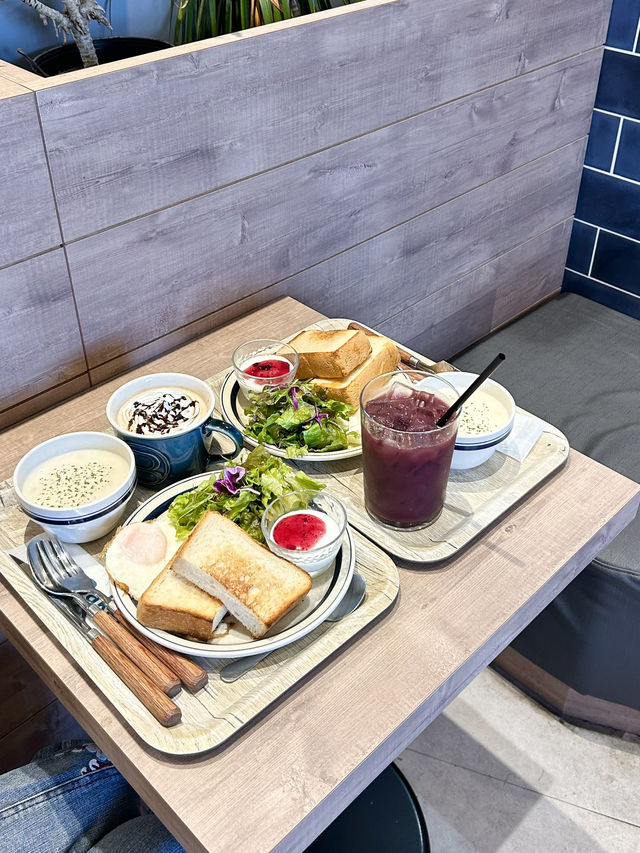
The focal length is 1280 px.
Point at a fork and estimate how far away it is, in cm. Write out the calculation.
Pixel: (107, 649)
Opposite edges: (27, 547), (175, 723)
Apparent span = sqrt((175 - 27)^2 + (723 - 547)^2) = 230 px
Physical span ≈ 18.8 cm
Distance from the camera = focal length * physical span / apparent span = 1280 * 18.8 / 230 = 104.6 cm
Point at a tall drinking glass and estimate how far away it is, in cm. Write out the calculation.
Pixel: (406, 446)
Opposite edges: (404, 528), (408, 372)
Apparent span = sqrt((408 - 404)^2 + (528 - 372)^2) = 156 px
Physical span ≈ 14.2 cm
Distance from the camera = focal length * physical span / apparent span = 1280 * 14.2 / 156 = 116.5 cm
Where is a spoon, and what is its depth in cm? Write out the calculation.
Pixel: (333, 617)
Opposite edges: (222, 679), (366, 587)
Apparent span = sqrt((366 - 222)^2 + (679 - 587)^2) = 171 px
Physical span ≈ 14.7 cm
Distance from the camera = focal length * physical span / apparent span = 1280 * 14.7 / 171 = 110.0 cm
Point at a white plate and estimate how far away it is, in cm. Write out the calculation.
Pixel: (237, 635)
Opposite edges: (111, 585), (331, 611)
Apparent span = sqrt((331 - 111)^2 + (611 - 585)^2) = 222 px
Physical span ≈ 18.7 cm
Distance from the camera = focal length * physical span / apparent span = 1280 * 18.7 / 222 = 107.8 cm
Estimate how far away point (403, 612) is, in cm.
111.5
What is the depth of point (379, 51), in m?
1.506
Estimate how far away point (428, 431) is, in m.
1.128
